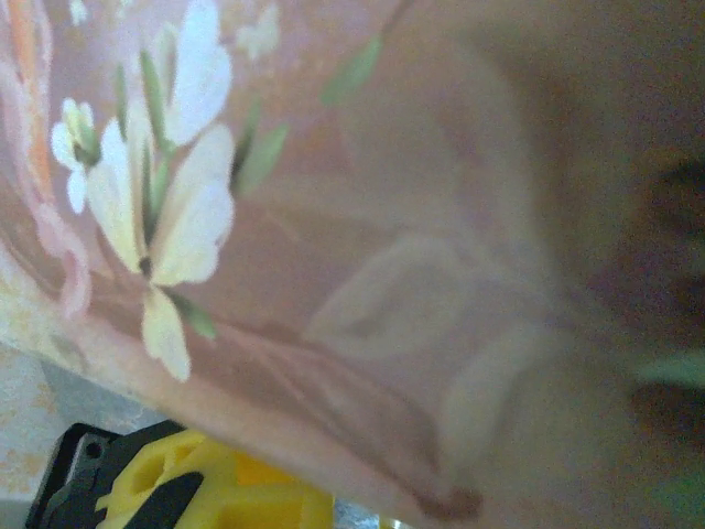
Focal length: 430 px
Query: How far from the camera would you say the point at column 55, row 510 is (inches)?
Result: 4.9 inches
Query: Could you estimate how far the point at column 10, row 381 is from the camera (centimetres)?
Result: 52.1 centimetres
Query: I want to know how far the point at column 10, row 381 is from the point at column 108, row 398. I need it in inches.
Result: 10.3 inches
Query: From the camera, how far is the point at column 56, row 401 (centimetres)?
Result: 46.7 centimetres
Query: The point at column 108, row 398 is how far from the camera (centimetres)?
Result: 36.7 centimetres
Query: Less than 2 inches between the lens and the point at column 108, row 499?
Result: no
